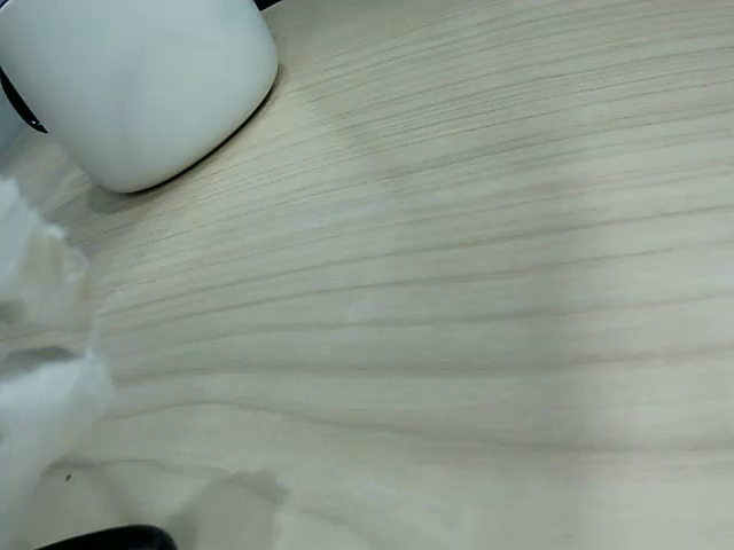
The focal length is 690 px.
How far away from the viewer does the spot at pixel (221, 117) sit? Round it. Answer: 19 centimetres
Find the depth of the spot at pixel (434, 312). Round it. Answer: 11 centimetres
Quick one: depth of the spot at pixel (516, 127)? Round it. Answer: 13 centimetres
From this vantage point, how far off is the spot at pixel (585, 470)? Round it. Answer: 8 centimetres
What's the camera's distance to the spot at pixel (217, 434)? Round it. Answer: 11 centimetres
